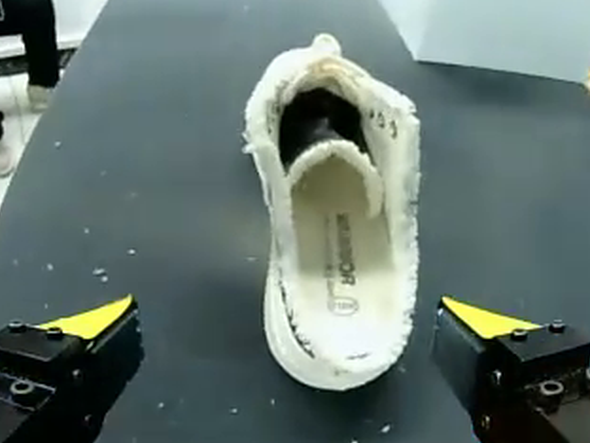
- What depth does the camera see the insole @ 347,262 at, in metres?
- 0.225 m
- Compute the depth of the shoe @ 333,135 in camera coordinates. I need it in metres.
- 0.223 m
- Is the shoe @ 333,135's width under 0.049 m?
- no
